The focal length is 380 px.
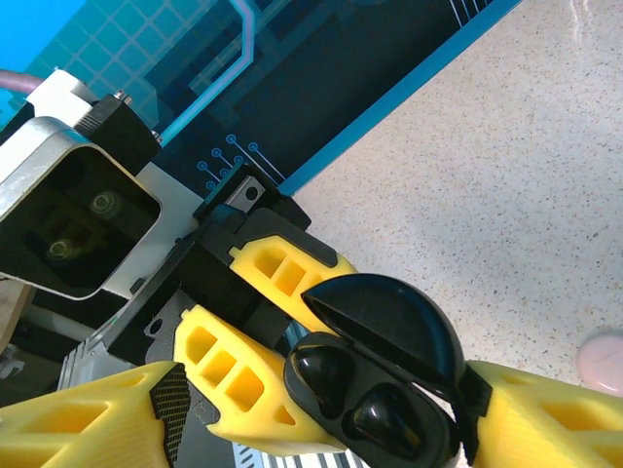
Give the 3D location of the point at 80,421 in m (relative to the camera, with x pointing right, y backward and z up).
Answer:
(-0.044, -0.071, -0.035)

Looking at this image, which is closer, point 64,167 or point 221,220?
point 64,167

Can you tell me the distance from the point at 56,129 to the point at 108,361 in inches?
32.65

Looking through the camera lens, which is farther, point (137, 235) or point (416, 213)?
point (416, 213)

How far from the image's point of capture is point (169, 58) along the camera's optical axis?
58.6cm

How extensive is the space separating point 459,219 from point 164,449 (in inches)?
17.31

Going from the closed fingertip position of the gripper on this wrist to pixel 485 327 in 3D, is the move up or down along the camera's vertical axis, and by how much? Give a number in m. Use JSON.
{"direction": "down", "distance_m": 0.054}

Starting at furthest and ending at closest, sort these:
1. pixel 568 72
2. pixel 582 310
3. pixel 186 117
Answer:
pixel 186 117, pixel 568 72, pixel 582 310

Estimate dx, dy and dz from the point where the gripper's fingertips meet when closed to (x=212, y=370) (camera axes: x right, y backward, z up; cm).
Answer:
(-3.3, -2.7, -0.7)

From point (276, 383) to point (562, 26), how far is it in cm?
65.4

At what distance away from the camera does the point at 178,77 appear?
605 millimetres

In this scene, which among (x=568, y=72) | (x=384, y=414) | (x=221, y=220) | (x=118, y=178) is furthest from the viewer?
(x=568, y=72)

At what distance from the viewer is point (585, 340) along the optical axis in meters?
0.317

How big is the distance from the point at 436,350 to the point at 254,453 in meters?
0.448

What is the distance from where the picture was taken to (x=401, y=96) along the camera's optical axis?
2.249 feet

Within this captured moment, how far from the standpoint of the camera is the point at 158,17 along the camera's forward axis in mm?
550

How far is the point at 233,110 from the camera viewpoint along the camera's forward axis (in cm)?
66.1

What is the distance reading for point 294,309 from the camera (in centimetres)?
12.0

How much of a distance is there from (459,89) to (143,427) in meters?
0.639

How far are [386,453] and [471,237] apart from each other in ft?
1.293

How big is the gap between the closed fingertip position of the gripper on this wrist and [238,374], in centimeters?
3.3

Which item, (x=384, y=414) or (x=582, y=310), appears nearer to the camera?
(x=384, y=414)

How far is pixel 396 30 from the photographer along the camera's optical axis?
26.19 inches

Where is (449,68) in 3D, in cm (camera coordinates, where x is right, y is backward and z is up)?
(22.8, -63.4, 28.3)

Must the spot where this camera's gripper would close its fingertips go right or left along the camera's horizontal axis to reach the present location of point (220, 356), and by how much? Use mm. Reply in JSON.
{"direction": "left", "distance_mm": 31}

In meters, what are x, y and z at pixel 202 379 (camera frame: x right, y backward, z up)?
(-0.034, -0.117, -0.044)

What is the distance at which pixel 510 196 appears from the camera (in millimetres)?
437
